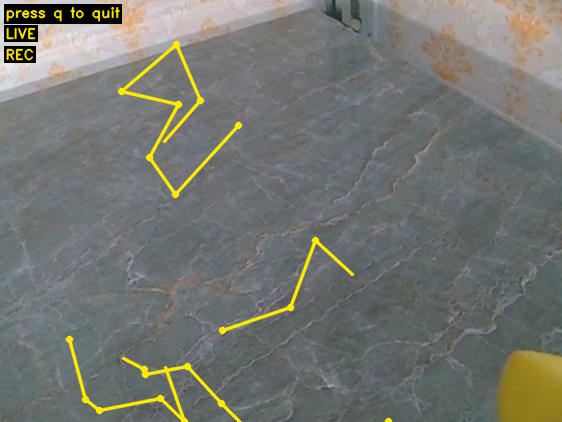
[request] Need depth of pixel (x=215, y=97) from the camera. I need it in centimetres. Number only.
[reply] 38.3
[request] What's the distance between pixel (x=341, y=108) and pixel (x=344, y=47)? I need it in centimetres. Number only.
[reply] 9.0
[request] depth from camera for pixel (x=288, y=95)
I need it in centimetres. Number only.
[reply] 37.3
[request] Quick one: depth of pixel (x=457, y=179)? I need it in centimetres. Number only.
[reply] 29.0
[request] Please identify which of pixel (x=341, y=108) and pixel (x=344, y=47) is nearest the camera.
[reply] pixel (x=341, y=108)
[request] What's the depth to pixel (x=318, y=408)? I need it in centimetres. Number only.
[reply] 20.2
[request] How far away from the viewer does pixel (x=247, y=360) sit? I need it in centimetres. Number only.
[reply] 21.9
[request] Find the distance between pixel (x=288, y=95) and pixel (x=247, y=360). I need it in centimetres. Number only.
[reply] 20.6
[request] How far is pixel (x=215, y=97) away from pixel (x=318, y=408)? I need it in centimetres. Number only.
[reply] 24.2
